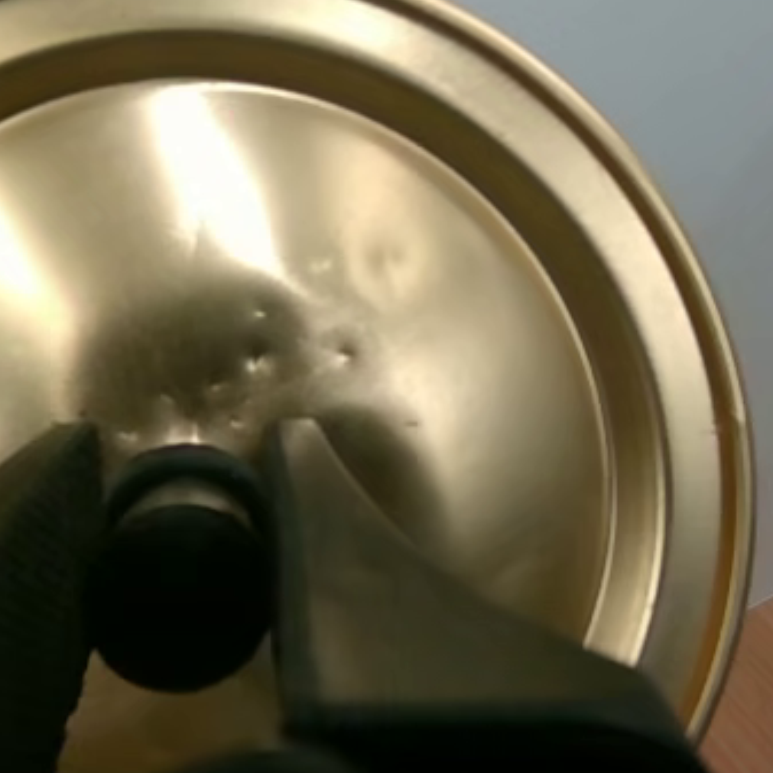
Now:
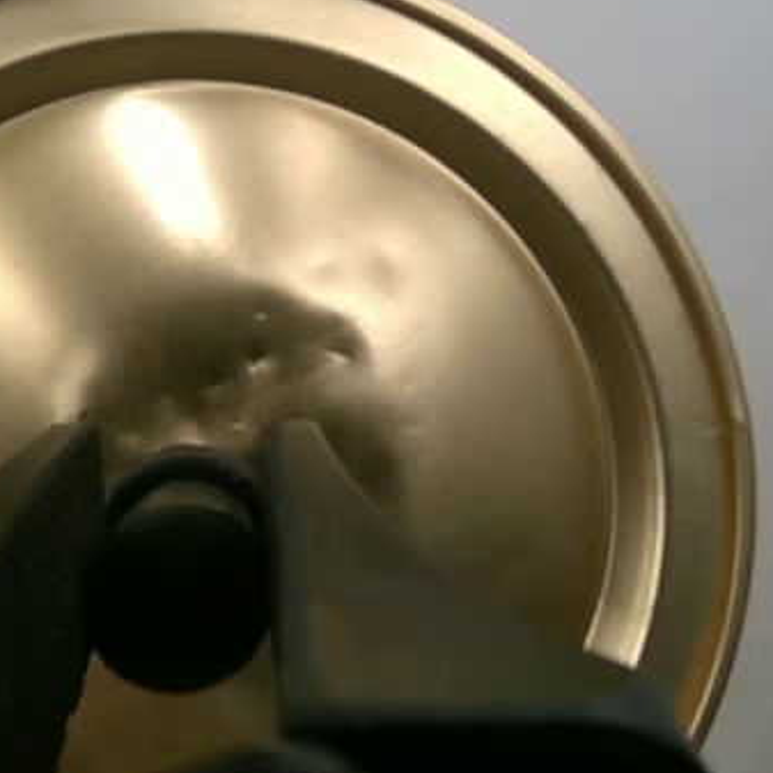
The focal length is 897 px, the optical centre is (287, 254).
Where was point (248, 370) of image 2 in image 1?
moved
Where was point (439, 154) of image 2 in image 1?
moved
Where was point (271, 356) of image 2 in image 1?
moved
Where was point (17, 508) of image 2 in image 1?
on the gripper
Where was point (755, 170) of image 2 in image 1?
out of view
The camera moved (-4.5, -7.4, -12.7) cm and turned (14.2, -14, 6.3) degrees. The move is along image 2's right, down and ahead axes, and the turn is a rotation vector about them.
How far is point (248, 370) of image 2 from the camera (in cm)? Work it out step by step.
Match in image 1: it moved, so can't triangulate
Depth by eye ≈ 15.2 cm
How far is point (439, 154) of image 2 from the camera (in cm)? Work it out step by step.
Match in image 1: it moved, so can't triangulate
Depth by eye ≈ 15.8 cm
